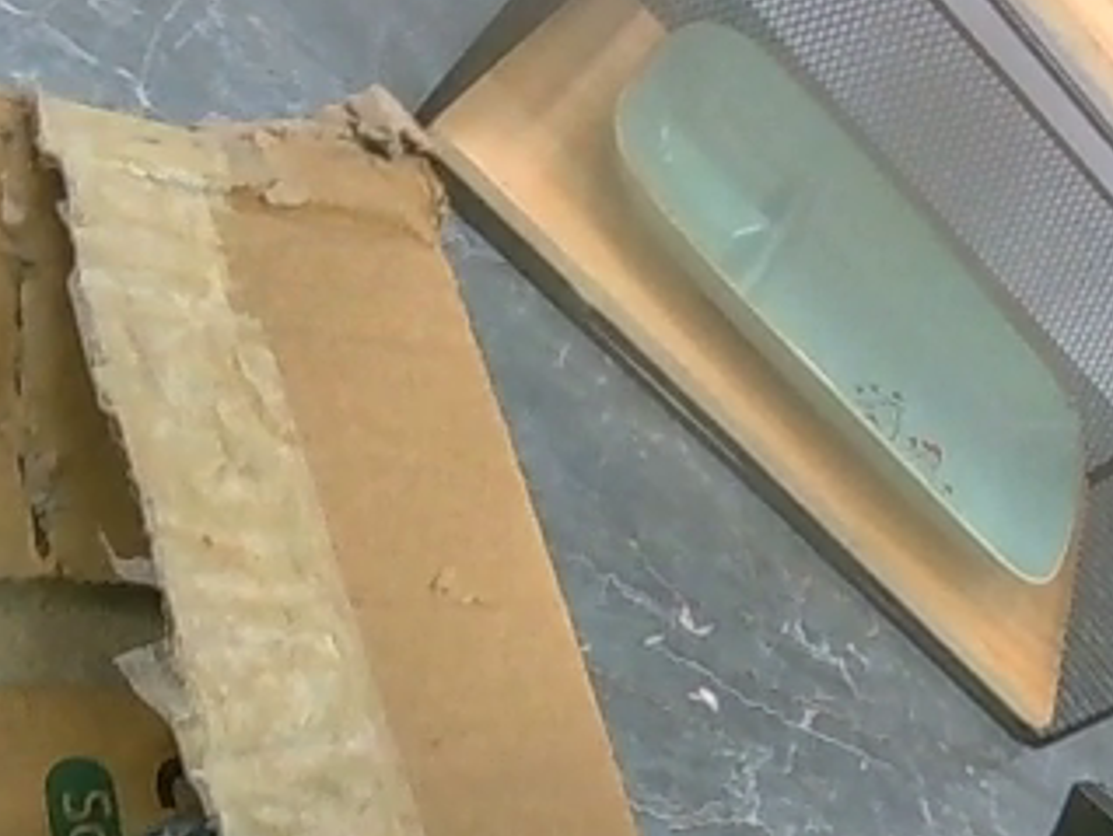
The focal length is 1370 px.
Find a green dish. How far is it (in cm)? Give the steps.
Location: (782, 215)
Opposite edges: (646, 67), (1070, 537)
Apparent size = √((1070 − 646)² + (537 − 67)²) = 633 px
Actual size ≈ 22.0 cm
Depth = focal length × actual size / apparent size = 1370 × 22.0 / 633 = 47.6 cm
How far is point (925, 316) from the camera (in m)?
0.517
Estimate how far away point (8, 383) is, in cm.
14.8
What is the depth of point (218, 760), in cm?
13.0
